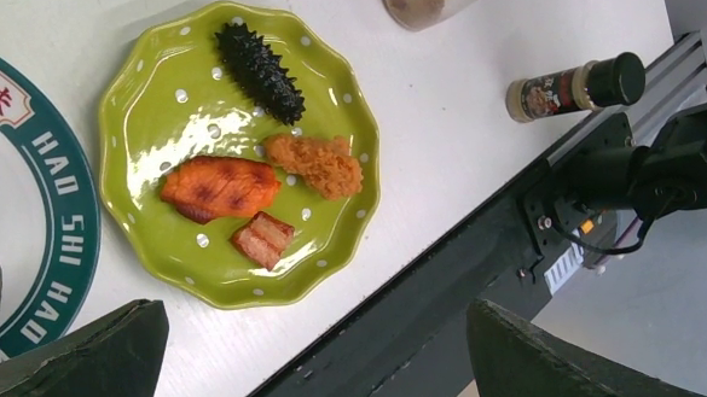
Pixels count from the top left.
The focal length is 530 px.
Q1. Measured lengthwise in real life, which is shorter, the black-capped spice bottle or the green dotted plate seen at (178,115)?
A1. the black-capped spice bottle

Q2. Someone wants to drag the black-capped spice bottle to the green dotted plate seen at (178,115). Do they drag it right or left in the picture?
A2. left

